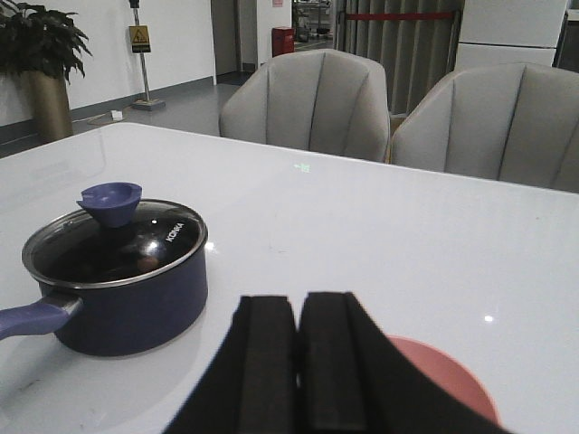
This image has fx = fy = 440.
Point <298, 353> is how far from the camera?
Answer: 3.7 in
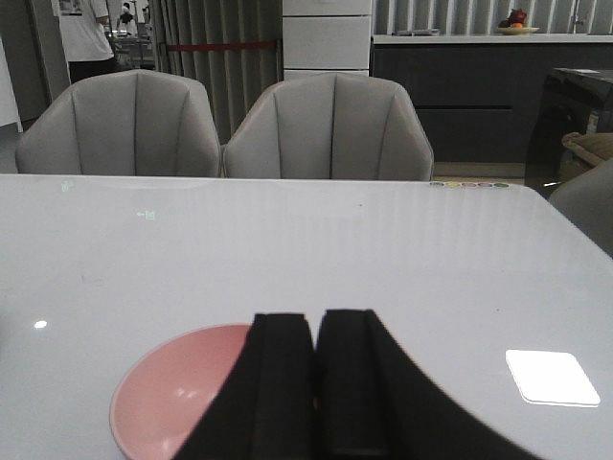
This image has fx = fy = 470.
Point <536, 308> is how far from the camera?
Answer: 19.1 in
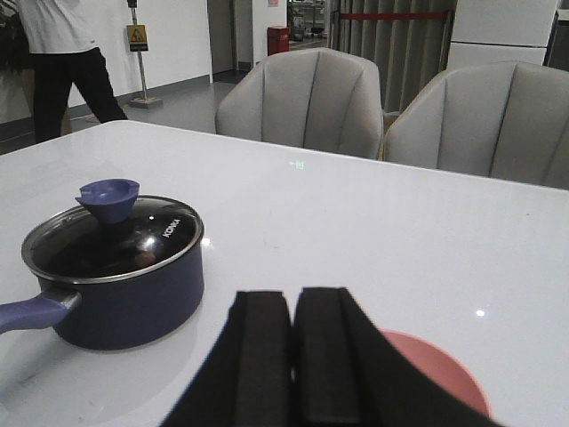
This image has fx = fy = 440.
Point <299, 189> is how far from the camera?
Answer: 30.6 in
